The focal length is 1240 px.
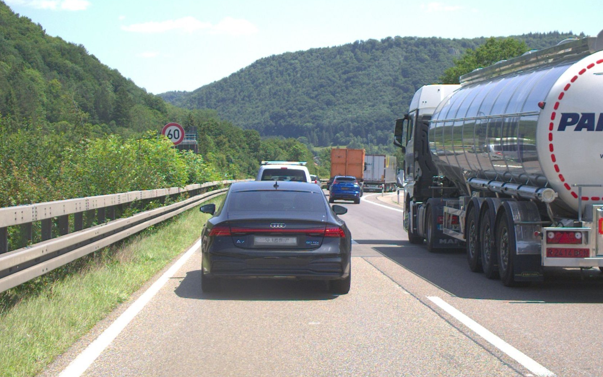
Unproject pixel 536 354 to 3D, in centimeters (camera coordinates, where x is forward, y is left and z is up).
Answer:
(1049, -199, -139)

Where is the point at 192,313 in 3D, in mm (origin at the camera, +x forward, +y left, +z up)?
(13178, 1156, -1326)

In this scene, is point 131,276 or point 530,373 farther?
point 131,276

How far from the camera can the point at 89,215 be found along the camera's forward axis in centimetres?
1807

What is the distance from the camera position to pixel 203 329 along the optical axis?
11851 millimetres

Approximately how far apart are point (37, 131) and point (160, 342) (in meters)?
12.0

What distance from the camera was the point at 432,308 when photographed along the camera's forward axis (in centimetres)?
1402

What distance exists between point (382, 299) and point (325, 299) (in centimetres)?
70

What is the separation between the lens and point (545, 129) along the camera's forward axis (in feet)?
50.4

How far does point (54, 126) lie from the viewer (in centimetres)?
2179

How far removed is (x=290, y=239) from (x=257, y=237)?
40 cm

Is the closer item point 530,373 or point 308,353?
point 530,373

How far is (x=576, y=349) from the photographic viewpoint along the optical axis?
10.8m

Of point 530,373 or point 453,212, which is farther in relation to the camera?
point 453,212

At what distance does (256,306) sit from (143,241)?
8.63 metres

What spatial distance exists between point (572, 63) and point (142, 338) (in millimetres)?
7892

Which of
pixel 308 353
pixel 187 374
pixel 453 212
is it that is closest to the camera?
pixel 187 374

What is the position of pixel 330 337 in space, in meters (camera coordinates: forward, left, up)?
(11.46, -0.27, -1.37)

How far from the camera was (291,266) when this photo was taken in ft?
47.0

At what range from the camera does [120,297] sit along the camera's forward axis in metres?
14.0

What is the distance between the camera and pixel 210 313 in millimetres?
13377

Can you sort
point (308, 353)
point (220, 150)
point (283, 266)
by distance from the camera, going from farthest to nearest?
point (220, 150) → point (283, 266) → point (308, 353)

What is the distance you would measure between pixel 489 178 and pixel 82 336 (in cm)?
1061
